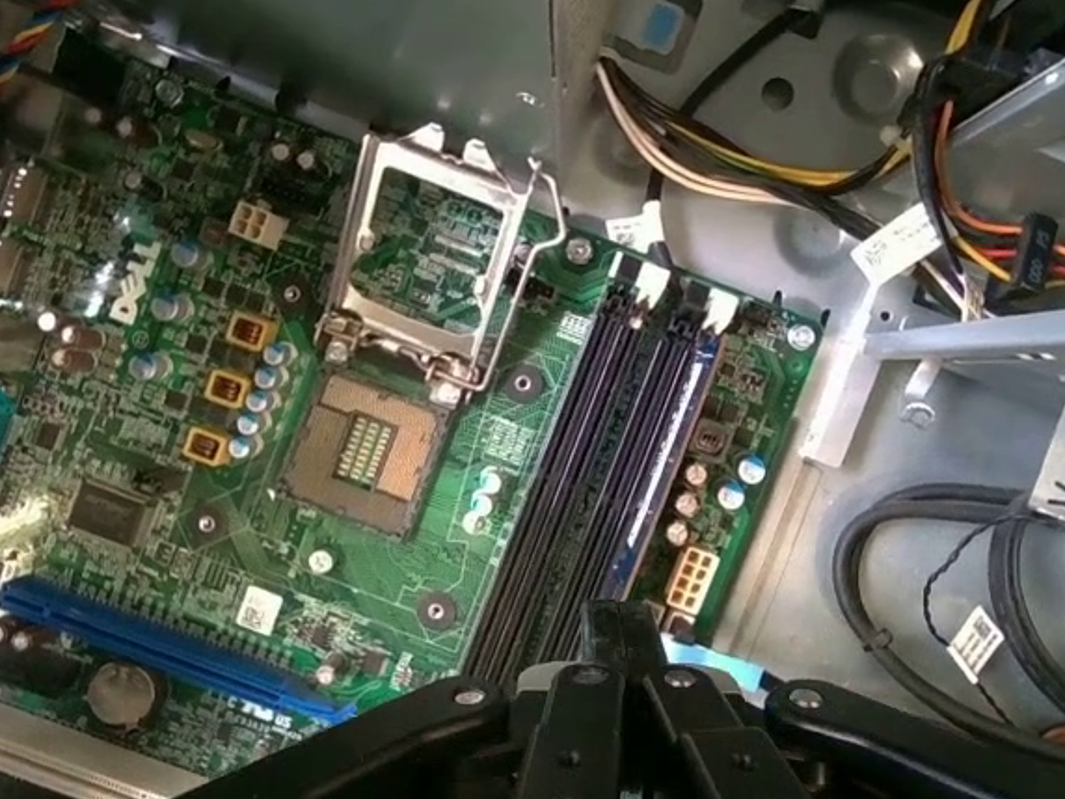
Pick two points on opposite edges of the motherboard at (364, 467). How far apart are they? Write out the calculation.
True span ≈ 22.7 cm
Opposite edges: (17, 355), (729, 586)
Span in pixels = √((729 - 17)² + (586 - 355)²) = 749 px
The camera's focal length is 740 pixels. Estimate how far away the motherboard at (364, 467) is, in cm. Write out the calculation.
Distance = focal length × true span / span in pixels = 740 × 22.7 / 749 = 22.4 cm
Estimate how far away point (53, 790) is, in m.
0.212
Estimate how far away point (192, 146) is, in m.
0.221
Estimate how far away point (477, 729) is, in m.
0.102
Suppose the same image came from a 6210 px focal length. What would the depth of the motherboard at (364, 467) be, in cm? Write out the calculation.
Distance = focal length × true span / span in pixels = 6210 × 22.7 / 749 = 188.2 cm
